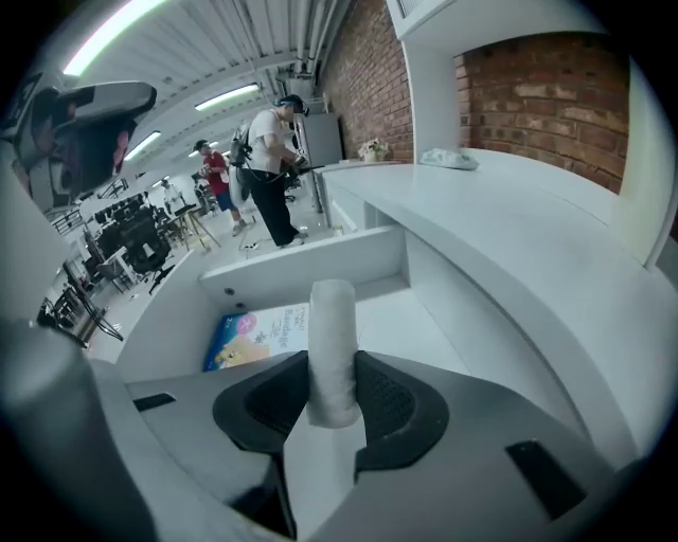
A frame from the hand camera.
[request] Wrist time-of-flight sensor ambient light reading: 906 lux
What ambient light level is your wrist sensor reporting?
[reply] 906 lux
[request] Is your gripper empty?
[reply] No, it's holding a white roll between its fingers.
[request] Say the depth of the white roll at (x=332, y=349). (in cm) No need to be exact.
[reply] 10 cm.
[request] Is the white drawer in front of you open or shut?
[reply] The drawer is open.
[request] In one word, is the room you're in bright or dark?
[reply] Bright
